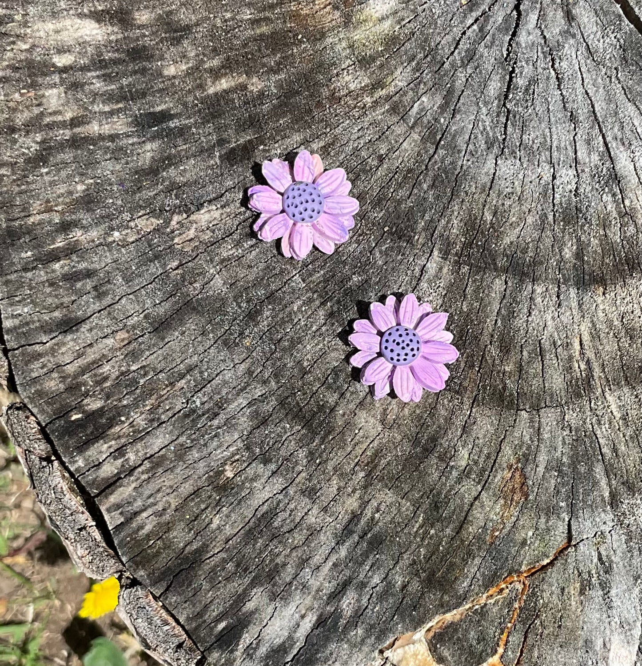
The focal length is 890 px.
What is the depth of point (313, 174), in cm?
15.9
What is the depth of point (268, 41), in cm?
15.5
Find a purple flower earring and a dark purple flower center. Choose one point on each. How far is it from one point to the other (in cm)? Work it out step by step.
Purple flower earring: pixel (304, 205), depth ≈ 16.1 cm
Dark purple flower center: pixel (303, 202), depth ≈ 16.0 cm
Offset in the image plane ≈ 0.0 cm
Depth offset = 16.1 - 16.0 = 0.1 cm
Straight-line distance = sqrt(offset in the image plane^2 + depth offset^2) = sqrt(0.0^2 + 0.1^2) = 0.1 cm
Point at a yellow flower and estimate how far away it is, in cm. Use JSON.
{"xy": [101, 599], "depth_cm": 20.9}
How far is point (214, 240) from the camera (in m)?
0.153
